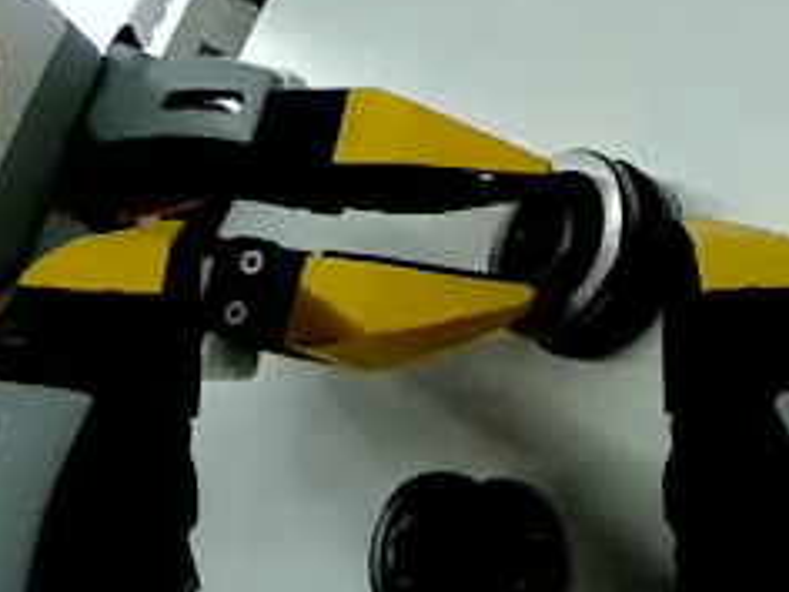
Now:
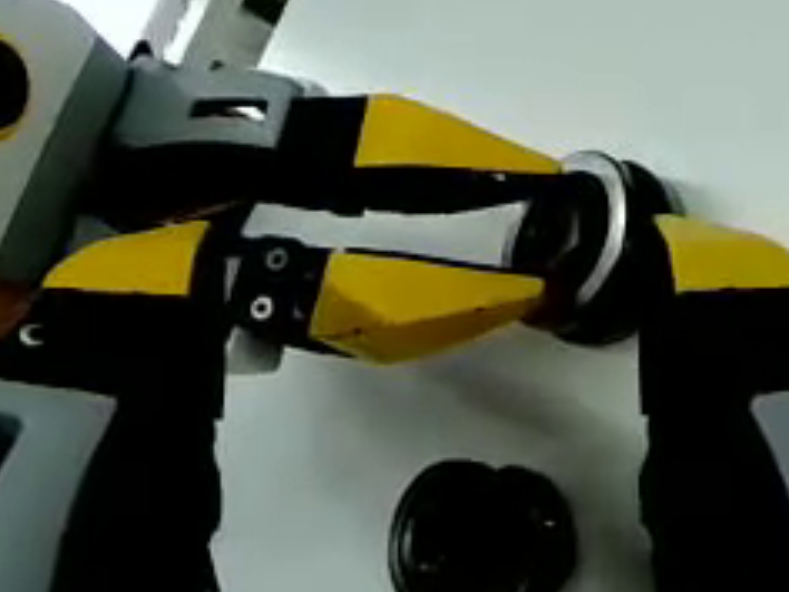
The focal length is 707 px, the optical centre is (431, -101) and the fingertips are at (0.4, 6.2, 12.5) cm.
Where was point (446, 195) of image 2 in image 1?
[431, 195]
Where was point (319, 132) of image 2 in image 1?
[296, 126]
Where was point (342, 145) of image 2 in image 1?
[321, 141]
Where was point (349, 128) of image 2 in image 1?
[328, 123]
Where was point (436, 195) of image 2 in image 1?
[420, 195]
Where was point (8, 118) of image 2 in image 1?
out of view
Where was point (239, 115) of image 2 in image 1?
[215, 107]
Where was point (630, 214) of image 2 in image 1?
[626, 216]
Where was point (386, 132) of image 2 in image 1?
[367, 127]
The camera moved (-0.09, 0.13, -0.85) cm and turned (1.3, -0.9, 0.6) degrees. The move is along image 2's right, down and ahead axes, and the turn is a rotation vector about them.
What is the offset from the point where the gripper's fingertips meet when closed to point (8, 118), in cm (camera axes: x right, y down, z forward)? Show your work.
In image 1: out of view, so can't triangulate
Estimated depth: about 13.6 cm
Right of the camera: about -9.7 cm
Down from the camera: about 5.0 cm
Offset = (right, down, depth) - fingertips = (-9.7, 5.0, 13.6) - (0.4, 6.2, 12.5) = (-10.1, -1.2, 1.1) cm
Between the fingers? no
